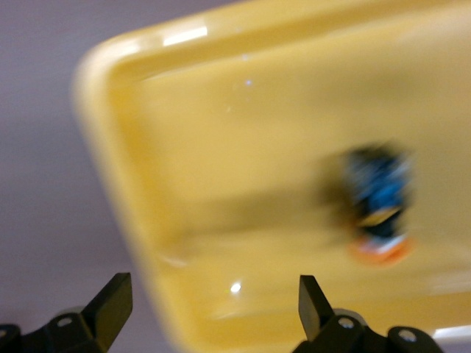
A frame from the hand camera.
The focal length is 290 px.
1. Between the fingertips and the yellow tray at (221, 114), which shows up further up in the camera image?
the yellow tray at (221, 114)
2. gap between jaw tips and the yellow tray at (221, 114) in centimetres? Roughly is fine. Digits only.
11
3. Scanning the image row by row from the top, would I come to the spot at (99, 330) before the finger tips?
no
